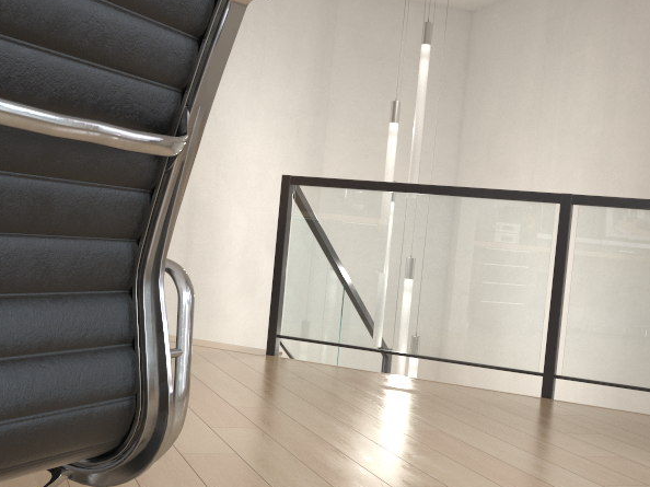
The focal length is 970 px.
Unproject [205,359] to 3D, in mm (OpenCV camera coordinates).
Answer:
(-617, 597, 4982)

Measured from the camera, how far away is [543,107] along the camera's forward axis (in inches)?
283

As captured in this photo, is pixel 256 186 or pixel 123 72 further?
pixel 256 186

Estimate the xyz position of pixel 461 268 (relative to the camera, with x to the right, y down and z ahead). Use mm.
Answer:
(693, 129, 4938)

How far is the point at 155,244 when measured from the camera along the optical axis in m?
1.09

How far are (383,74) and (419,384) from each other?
155 inches

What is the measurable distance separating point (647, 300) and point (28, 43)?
4142 millimetres

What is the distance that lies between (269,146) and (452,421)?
12.0 feet

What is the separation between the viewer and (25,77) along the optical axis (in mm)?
844

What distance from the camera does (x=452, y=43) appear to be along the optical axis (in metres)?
8.32

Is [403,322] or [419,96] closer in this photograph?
[403,322]

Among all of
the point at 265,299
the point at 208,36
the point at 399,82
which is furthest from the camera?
the point at 399,82

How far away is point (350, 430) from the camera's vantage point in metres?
3.51

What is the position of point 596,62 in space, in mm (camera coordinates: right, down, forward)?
(1843, -1223, 6609)

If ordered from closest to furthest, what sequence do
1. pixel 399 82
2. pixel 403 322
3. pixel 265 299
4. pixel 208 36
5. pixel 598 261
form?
pixel 208 36 < pixel 598 261 < pixel 403 322 < pixel 265 299 < pixel 399 82

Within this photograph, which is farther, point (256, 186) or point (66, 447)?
point (256, 186)

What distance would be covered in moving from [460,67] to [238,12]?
7.52m

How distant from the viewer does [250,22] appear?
6.71 m

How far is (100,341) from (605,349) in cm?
394

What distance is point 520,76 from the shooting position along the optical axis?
7.54m

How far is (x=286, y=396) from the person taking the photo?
410 centimetres

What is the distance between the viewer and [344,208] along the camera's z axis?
5223mm

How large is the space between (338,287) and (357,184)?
56cm
